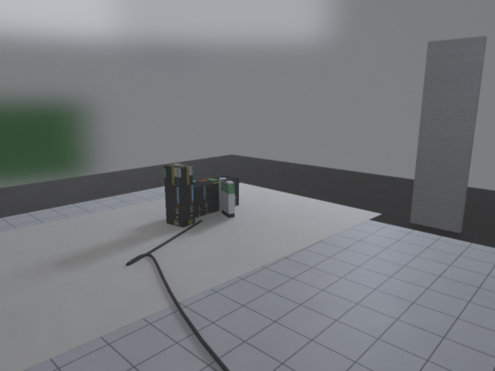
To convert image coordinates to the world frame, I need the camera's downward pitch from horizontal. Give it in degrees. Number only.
13
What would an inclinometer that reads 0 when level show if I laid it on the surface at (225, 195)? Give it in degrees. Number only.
90
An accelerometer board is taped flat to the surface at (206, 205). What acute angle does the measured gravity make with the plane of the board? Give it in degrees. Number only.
0
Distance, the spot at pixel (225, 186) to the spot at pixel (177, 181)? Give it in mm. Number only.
84
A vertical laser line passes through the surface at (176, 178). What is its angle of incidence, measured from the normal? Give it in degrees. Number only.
90
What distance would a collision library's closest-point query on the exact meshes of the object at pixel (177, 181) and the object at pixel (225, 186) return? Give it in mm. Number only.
55
